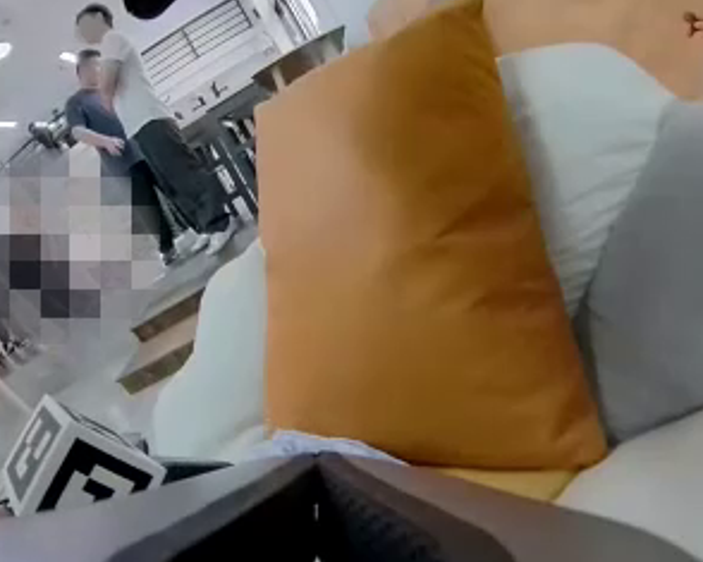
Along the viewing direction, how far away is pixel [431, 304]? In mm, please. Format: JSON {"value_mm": 308}
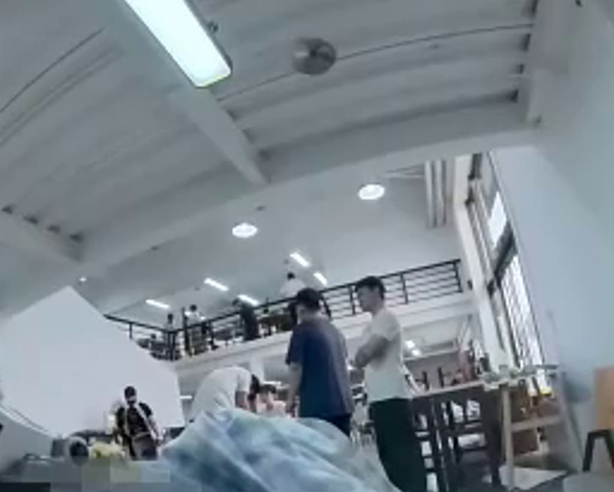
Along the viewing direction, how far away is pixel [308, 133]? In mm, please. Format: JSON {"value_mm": 2550}
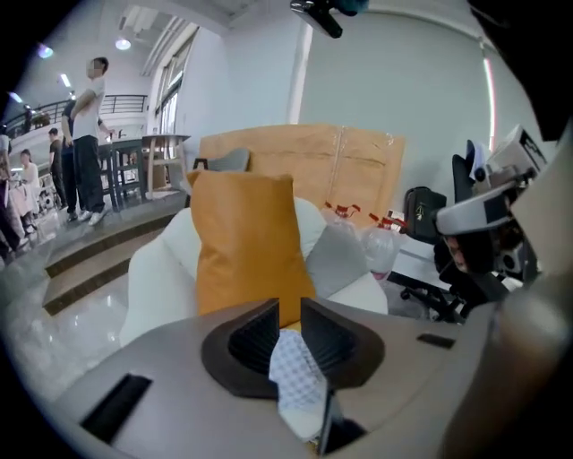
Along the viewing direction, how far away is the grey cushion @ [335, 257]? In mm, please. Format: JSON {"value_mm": 518}
